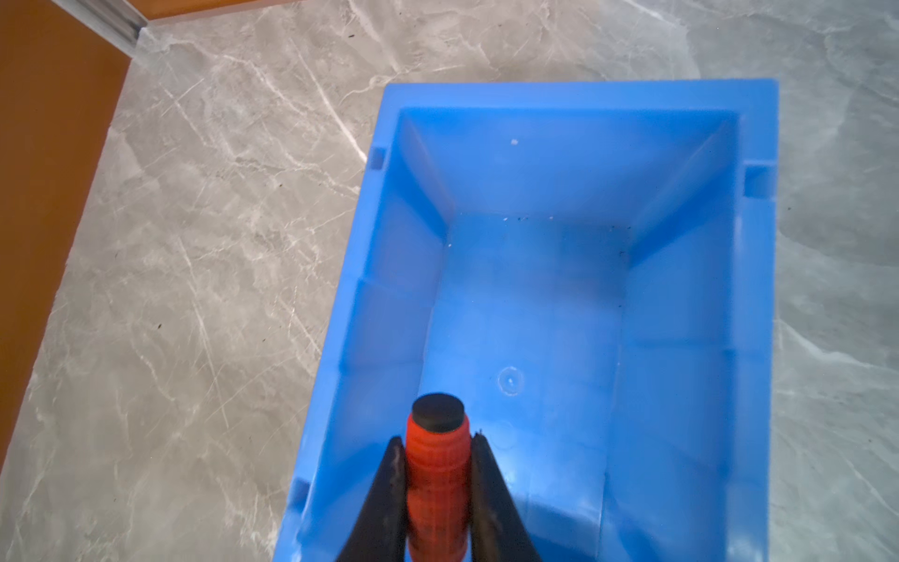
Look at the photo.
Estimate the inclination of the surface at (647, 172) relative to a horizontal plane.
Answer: roughly 89°
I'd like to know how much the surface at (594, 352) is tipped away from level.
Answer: roughly 1°
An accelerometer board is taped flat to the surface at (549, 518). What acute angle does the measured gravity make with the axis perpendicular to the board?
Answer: roughly 0°
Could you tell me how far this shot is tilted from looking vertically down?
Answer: roughly 17°
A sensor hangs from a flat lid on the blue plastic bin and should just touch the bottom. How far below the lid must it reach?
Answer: roughly 10.8 cm
